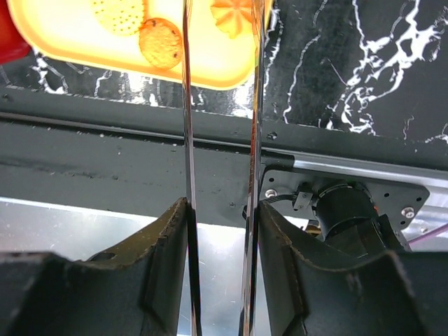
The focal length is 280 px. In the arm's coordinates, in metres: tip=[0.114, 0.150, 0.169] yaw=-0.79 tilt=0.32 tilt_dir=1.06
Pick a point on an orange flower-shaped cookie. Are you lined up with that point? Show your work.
Orange flower-shaped cookie: at (232, 14)
Spot straight below the gripper: (239, 106)
Gap right in the picture ≈ -0.006 m
Gap up in the picture ≈ 0.085 m
Picture right, in the arm's axes = (cos(yaw), sin(yaw)) = (cos(-0.79), sin(-0.79)) = (0.704, -0.710)
Picture up, in the arm's axes = (-sin(yaw), cos(yaw)) = (0.710, 0.704)
Move = gap right × picture right + gap up × picture up = -0.006 × (0.704, -0.710) + 0.085 × (0.710, 0.704) = (0.056, 0.064) m
Target = tip + move = (0.114, 0.150) + (0.056, 0.064) = (0.170, 0.214) m
Distance to move = √(0.056² + 0.064²) = 0.085 m
Lined up (within 0.02 m)? 0.085 ≥ 0.02, so no
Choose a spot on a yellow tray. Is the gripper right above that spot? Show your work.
Yellow tray: at (63, 28)
Spot straight below the gripper: (239, 106)
Gap right in the picture ≈ -0.164 m
Gap up in the picture ≈ 0.076 m
Picture right, in the arm's axes = (cos(yaw), sin(yaw)) = (cos(-0.79), sin(-0.79)) = (0.704, -0.710)
Picture up, in the arm's axes = (-sin(yaw), cos(yaw)) = (0.710, 0.704)
Move = gap right × picture right + gap up × picture up = -0.164 × (0.704, -0.710) + 0.076 × (0.710, 0.704) = (-0.061, 0.170) m
Target = tip + move = (0.114, 0.150) + (-0.061, 0.170) = (0.053, 0.320) m
Distance to move = √((-0.061)² + 0.170²) = 0.181 m
Lined up (within 0.02 m)? 0.181 ≥ 0.02, so no
